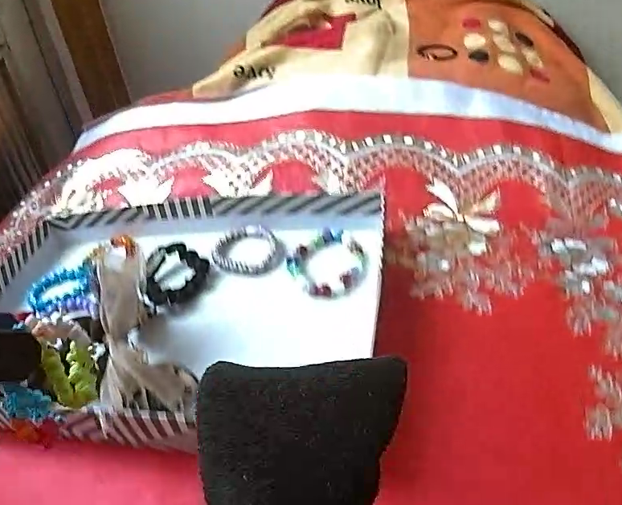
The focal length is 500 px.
3D dist pixel (524, 399) to pixel (399, 501):
4.0 inches
pixel (33, 432) observed depth:
10.8 inches
measured distance pixel (452, 174) to pixel (533, 217):
3.4 inches
